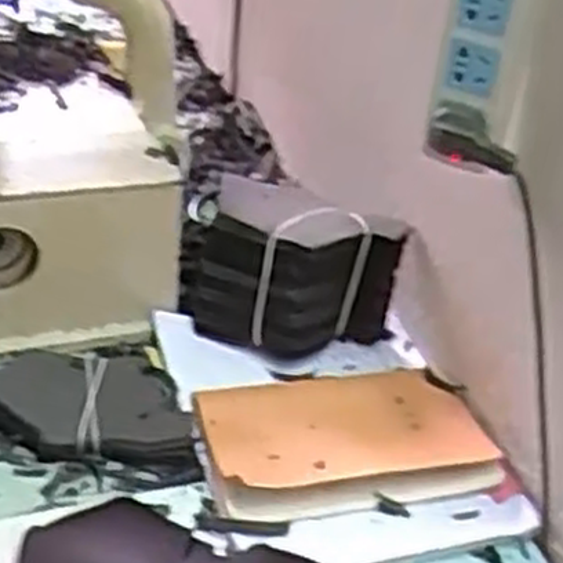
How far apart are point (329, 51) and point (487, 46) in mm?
670

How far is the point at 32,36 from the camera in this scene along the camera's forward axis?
0.960 metres

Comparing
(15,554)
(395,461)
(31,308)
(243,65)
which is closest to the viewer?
(15,554)

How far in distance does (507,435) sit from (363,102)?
2.194ft

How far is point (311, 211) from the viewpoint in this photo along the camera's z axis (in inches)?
33.59

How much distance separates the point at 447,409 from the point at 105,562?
0.288 m

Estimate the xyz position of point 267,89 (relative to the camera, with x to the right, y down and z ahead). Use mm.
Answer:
(-19, -253, 1373)

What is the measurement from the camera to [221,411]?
2.524ft

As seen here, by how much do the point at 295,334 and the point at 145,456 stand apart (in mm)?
163

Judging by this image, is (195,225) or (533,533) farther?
(195,225)

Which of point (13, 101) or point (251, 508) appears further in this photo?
point (13, 101)

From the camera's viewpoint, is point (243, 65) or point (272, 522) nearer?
point (272, 522)

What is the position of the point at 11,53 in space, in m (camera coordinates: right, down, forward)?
(-0.238, -0.202, 0.927)

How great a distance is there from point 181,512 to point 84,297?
212 mm

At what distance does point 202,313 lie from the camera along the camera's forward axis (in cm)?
86.9

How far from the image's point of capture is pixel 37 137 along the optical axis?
2.739ft

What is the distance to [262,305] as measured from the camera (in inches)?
32.79

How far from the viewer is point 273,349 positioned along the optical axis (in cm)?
84.2

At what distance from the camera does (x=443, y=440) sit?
0.753 m

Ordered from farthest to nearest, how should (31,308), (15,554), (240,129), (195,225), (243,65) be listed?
(243,65)
(240,129)
(195,225)
(31,308)
(15,554)

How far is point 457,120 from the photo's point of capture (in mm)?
667

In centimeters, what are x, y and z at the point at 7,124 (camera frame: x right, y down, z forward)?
(-22.3, -12.8, 85.6)
